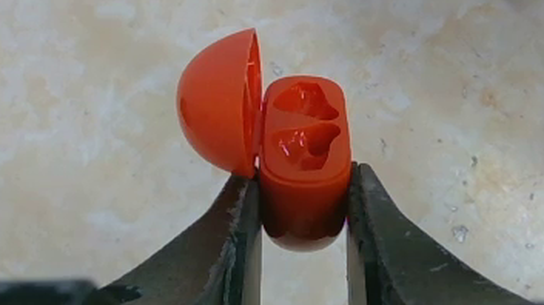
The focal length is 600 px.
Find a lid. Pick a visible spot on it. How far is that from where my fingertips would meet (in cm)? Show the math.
Where the fingertips would meet: pixel (309, 180), depth ≈ 14.9 cm
Lid: pixel (221, 87), depth ≈ 12.8 cm
Ahead = object depth − fingertip depth = 12.8 − 14.9 = -2.1 cm
Right of the fingertips ≈ -1.9 cm
Down from the fingertips ≈ -2.2 cm
Straight-line distance = √(ahead² + right² + down²) = √((-2.1)² + (-1.9)² + (-2.2)²) = 3.6 cm
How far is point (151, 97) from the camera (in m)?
0.37
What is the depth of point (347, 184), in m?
0.13
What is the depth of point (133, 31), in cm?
38.4
